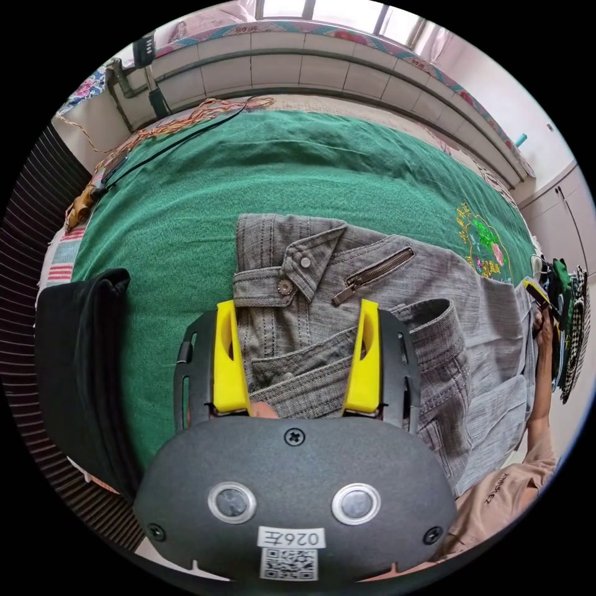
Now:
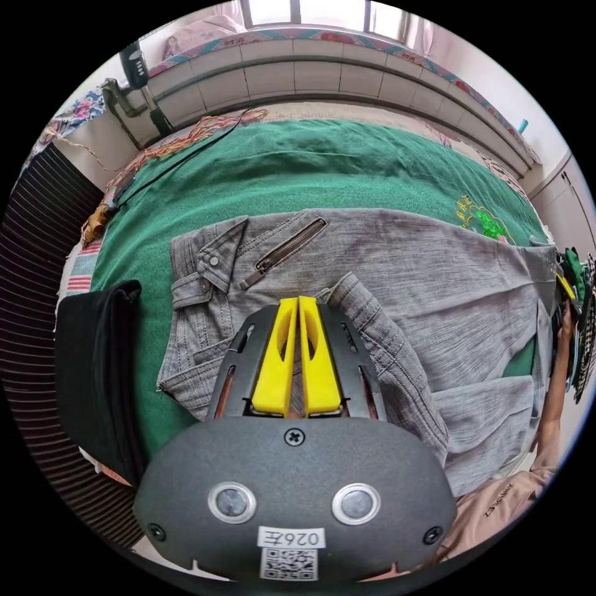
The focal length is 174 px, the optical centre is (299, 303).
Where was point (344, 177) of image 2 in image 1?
[354, 173]
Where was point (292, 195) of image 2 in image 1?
[303, 186]
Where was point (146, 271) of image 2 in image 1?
[135, 259]
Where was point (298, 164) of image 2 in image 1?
[308, 155]
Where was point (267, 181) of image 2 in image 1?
[276, 169]
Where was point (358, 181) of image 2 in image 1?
[368, 179]
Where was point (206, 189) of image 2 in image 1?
[206, 172]
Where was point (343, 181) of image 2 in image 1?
[354, 178]
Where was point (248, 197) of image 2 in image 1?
[255, 183]
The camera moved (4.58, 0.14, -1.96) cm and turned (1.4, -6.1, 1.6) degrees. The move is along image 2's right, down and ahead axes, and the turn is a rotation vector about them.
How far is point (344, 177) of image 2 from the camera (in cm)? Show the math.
Same point in image 1: (354, 173)
Lens distortion: too large to triangulate
Depth by eye ≈ 32.4 cm
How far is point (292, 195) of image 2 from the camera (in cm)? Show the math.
Same point in image 1: (303, 186)
Lens distortion: too large to triangulate
Depth by eye ≈ 30.2 cm
